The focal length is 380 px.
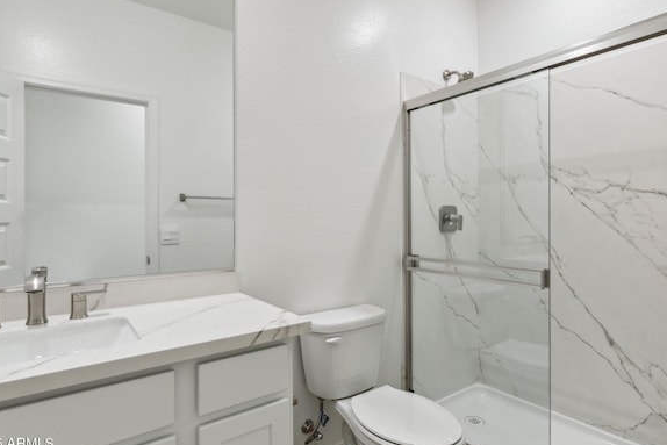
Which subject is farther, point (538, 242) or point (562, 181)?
point (562, 181)

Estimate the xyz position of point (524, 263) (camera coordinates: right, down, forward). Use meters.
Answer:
(0.80, 0.17, 1.58)

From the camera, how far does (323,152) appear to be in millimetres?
1726

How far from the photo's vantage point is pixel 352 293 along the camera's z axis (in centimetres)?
183

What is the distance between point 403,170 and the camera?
80.4 inches

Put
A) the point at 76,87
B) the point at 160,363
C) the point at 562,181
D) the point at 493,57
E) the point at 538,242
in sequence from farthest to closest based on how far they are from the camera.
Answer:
the point at 493,57, the point at 562,181, the point at 538,242, the point at 76,87, the point at 160,363

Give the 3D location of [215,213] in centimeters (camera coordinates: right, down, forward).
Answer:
(-45, -4, 145)

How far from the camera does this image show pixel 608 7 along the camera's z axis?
1.84 metres

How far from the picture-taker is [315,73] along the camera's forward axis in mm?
1695

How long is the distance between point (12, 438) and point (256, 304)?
2.16 feet

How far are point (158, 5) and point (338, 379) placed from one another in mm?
1556

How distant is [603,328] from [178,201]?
6.56ft

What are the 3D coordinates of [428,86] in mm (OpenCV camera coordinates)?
(544, -780, 2151)

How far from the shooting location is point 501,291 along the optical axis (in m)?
1.69

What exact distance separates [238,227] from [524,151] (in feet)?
4.00

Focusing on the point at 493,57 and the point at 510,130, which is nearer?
the point at 510,130

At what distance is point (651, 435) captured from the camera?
167 centimetres

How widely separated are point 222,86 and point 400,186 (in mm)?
1025

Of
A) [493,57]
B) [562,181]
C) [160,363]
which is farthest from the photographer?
[493,57]

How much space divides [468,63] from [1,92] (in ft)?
7.65

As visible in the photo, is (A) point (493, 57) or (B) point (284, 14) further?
(A) point (493, 57)

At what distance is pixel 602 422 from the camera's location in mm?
1800

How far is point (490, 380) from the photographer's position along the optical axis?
182cm
